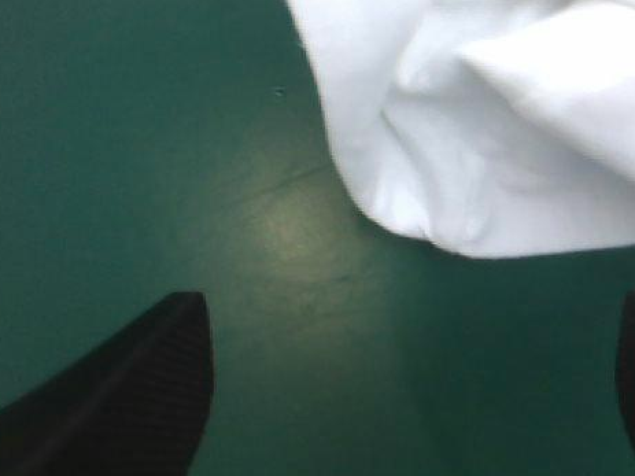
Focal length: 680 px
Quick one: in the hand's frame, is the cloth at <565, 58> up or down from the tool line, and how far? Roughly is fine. Up: 4 centimeters
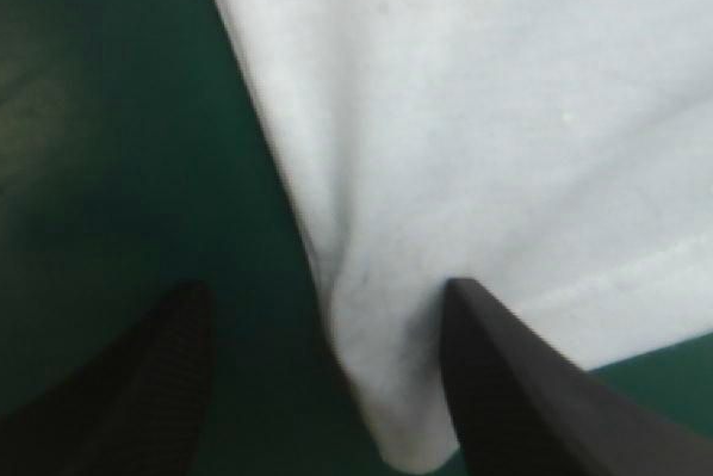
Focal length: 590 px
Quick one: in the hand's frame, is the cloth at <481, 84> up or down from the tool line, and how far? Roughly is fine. Up: 5 centimeters
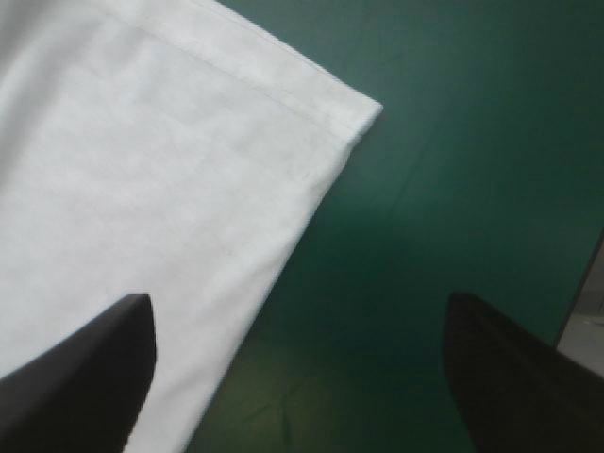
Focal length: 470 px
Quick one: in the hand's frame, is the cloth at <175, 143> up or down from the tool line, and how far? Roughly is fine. Up: 2 centimeters
